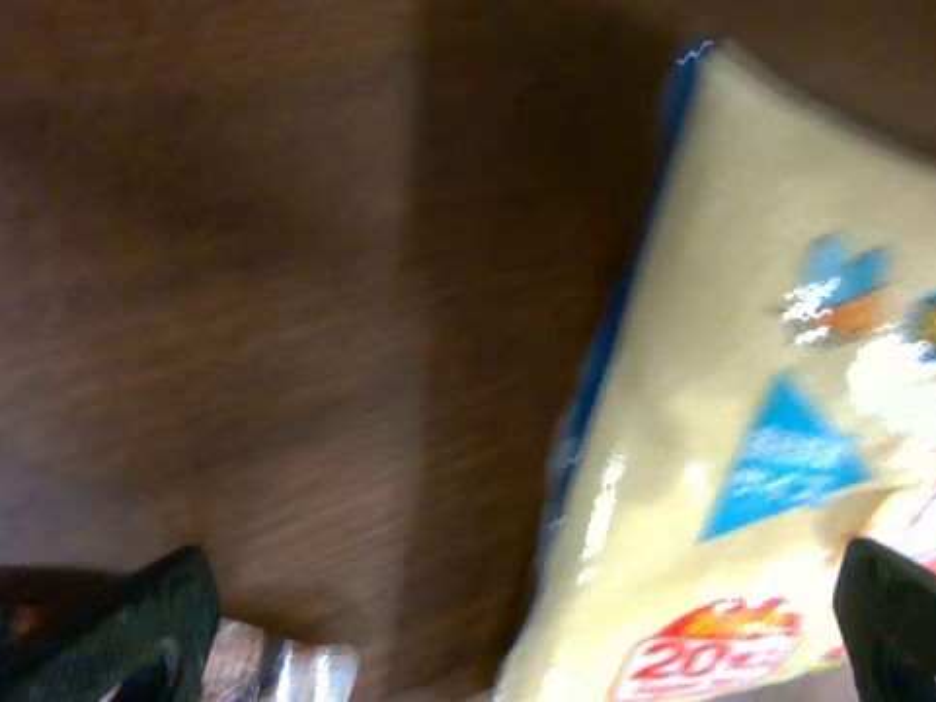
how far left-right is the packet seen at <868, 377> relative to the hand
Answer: 2.7 inches right.
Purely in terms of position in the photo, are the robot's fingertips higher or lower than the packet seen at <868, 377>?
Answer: Lower.
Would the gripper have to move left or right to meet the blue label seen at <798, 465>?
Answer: Right.
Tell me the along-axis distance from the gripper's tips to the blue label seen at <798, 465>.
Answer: 1.4 inches.
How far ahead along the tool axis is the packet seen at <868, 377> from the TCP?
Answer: 1.6 inches.
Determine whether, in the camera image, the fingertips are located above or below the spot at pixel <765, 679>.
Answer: Above.
